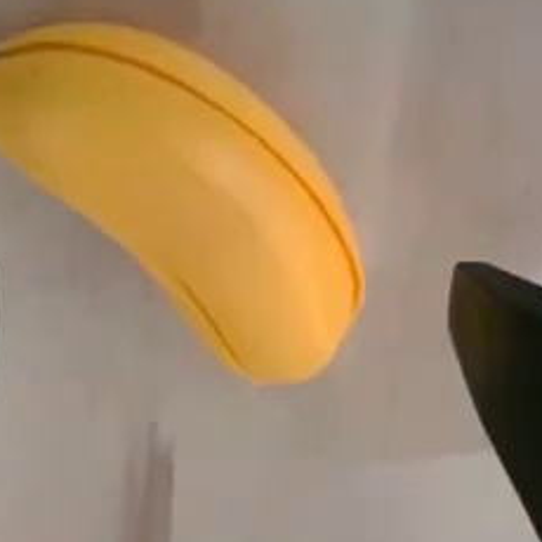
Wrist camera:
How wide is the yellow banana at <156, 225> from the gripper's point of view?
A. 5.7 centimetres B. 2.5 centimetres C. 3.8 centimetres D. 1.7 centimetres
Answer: C
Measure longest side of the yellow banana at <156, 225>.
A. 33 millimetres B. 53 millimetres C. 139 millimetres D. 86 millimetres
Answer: D
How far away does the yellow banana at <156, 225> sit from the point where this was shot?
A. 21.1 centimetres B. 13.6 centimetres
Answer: B
